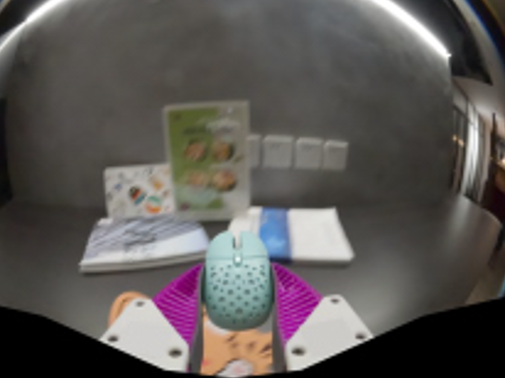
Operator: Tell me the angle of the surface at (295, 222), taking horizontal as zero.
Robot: About 3 degrees.
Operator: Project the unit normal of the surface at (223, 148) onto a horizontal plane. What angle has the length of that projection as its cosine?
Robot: About 0 degrees.
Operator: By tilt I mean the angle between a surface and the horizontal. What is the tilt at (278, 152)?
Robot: About 90 degrees.
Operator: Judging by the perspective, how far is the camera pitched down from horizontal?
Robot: About 20 degrees.
